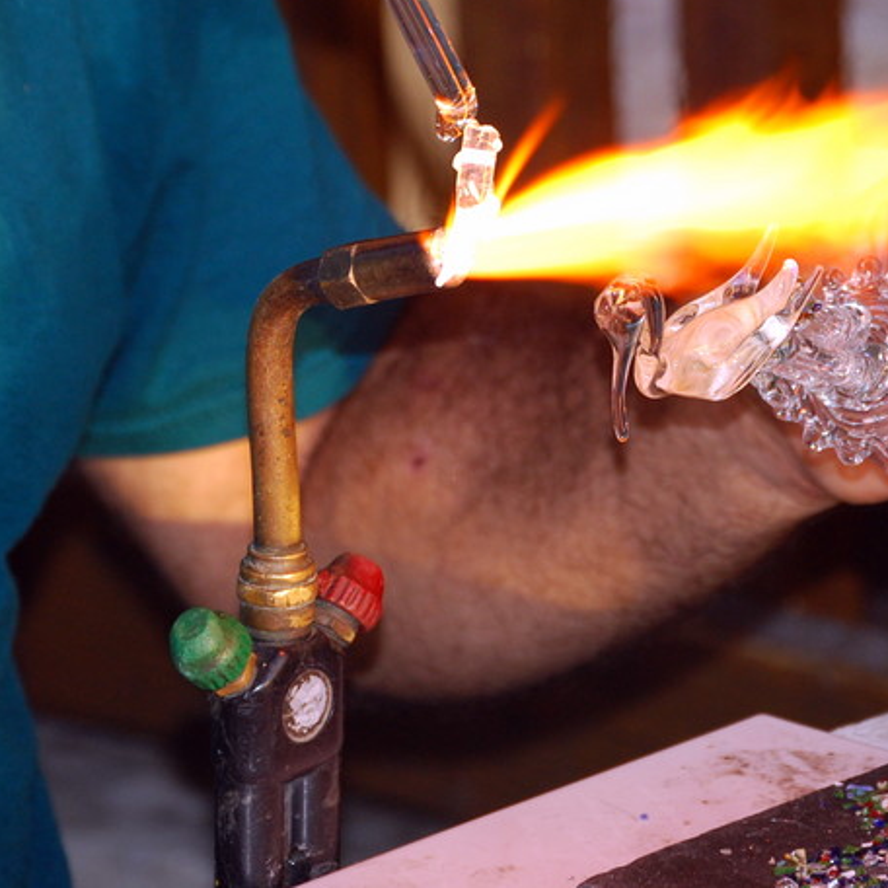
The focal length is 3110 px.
I'm trying to tell which is farther from the camera, the copper torch tube at x=273, y=415 or the orange flame. The orange flame is farther.
Which has more distance from the camera: the clear glass tube at x=413, y=16 or the spot at pixel x=201, y=359? The more distant is the spot at pixel x=201, y=359.
Camera distance of the spot at pixel x=65, y=367? I need it in centimetres. 112.5 centimeters, roughly.
Range to the clear glass sculpture? I need it in centimetres. Around 98.6 centimeters.
What's the depth to the spot at pixel x=88, y=240? I need it in centimetres. Depth: 113.9 centimeters.
Estimate how far from the lens the spot at pixel x=71, y=330 is. I need it in centimetres. Maybe 112.6 centimeters.
